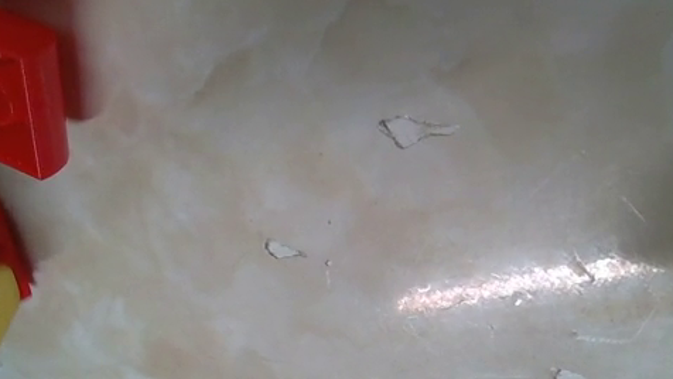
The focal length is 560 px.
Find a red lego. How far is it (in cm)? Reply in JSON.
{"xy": [3, 105], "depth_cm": 13.3}
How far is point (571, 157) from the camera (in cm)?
11.1
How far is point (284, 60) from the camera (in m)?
0.125
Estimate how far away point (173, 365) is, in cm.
19.5
